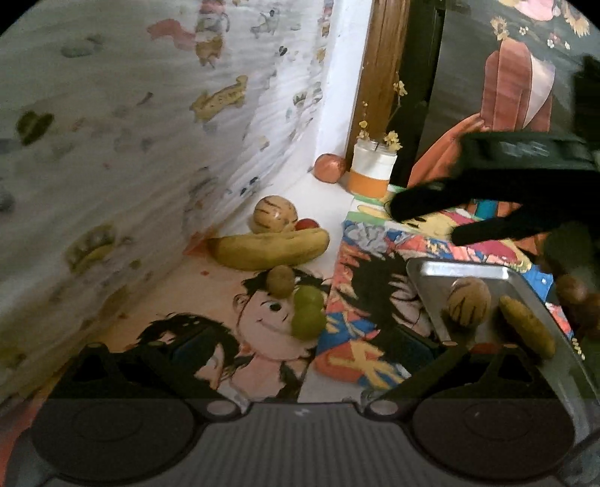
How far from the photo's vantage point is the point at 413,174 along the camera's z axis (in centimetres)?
74.3

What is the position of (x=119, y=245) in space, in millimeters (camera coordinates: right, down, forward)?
(-106, -8, 136)

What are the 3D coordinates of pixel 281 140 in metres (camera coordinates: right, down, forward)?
(-0.026, -0.144, 0.314)

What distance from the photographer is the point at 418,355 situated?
0.10 meters

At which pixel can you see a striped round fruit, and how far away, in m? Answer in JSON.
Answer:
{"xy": [276, 219], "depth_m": 0.301}

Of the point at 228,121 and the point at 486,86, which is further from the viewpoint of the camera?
the point at 486,86

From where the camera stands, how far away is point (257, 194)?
1.267 feet

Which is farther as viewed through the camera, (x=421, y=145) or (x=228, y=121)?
(x=421, y=145)

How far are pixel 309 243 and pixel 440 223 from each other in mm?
310

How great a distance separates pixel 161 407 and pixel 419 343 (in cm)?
9.7

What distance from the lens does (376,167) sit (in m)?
0.47

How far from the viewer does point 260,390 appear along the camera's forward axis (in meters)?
0.16

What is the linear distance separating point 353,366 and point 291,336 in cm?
5.2

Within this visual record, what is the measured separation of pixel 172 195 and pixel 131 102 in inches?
2.95

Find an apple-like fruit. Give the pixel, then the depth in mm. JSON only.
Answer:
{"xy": [330, 168], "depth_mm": 520}

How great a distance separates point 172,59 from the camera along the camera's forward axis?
0.381 feet

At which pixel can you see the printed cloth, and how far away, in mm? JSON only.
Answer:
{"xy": [150, 150], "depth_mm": 135}

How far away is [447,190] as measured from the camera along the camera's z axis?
131mm

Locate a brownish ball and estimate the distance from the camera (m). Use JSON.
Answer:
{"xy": [280, 281], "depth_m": 0.235}

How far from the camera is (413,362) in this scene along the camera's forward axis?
10.8 centimetres

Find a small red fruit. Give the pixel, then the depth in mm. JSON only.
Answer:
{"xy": [308, 224], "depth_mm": 325}

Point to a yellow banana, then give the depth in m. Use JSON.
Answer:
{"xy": [270, 249], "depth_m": 0.264}
